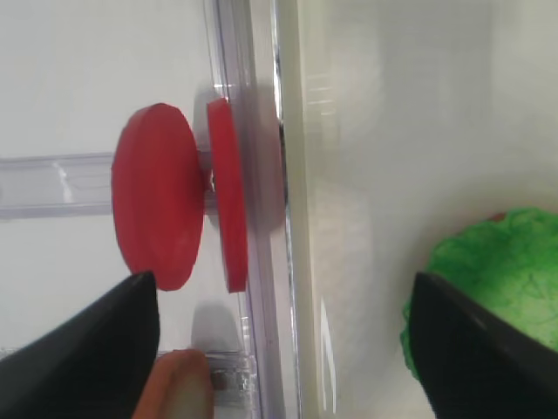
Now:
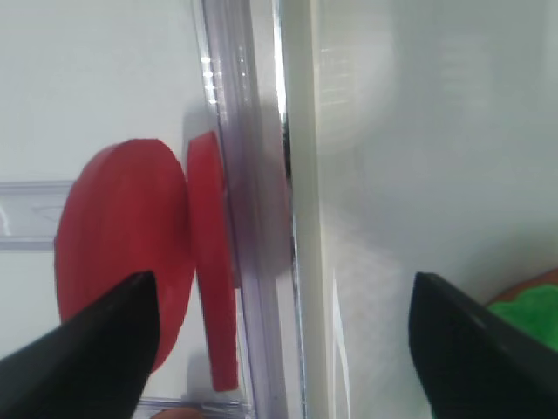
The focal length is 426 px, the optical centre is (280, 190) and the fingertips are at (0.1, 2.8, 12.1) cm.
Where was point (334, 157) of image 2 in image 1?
[319, 135]
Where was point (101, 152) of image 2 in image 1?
[139, 111]
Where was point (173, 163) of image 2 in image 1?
[188, 131]
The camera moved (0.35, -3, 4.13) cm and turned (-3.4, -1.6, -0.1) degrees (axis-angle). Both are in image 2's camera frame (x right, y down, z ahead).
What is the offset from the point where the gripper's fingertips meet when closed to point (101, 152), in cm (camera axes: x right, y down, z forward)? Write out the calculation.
Same point in image 1: (139, 111)
Lens distortion: small
Without the rotation = (139, 111) rotated by (3.4, 1.6, 0.1) degrees = (151, 85)
Parallax in y = 85 - 152 = -67 px
Pixels from centre = 85 - 190 = -105 px
Depth = (focal length × move down - pixels from centre × move ahead) / parallax = (426 × (-3) - (-105) × 4.13) / (-67) = (-1278 - (-433.65)) / (-67) = -844.35 / (-67) = 12.6 cm
Right of the camera = (x - centre x) × depth / focal length = (101 - 280) × 12.6 / 426 = -5.3 cm
Down from the camera = (y - centre y) × depth / focal length = (152 - 190) × 12.6 / 426 = -1.1 cm
Offset = (right, down, depth) - fingertips = (-5.3, -1.1, 12.6) - (0.1, 2.8, 12.1) = (-5.4, -3.9, 0.5) cm
Is that point where the fingertips would close? no
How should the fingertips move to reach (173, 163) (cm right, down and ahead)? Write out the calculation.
Same point in image 1: (188, 131)
Lens distortion: small
Without the rotation = (188, 131) rotated by (3.4, 1.6, 0.1) degrees = (200, 105)
Parallax in y = 105 - 163 = -58 px
Pixels from centre = 105 - 190 = -85 px
Depth = (focal length × move down - pixels from centre × move ahead) / parallax = (426 × (-3) - (-85) × 4.13) / (-58) = (-1278 - (-351.05)) / (-58) = -926.95 / (-58) = 16.0 cm
Right of the camera = (x - centre x) × depth / focal length = (173 - 280) × 16.0 / 426 = -4.0 cm
Down from the camera = (y - centre y) × depth / focal length = (163 - 190) × 16.0 / 426 = -1.0 cm
Offset = (right, down, depth) - fingertips = (-4.0, -1.0, 16.0) - (0.1, 2.8, 12.1) = (-4.1, -3.8, 3.9) cm
Is that point where the fingertips would close? no
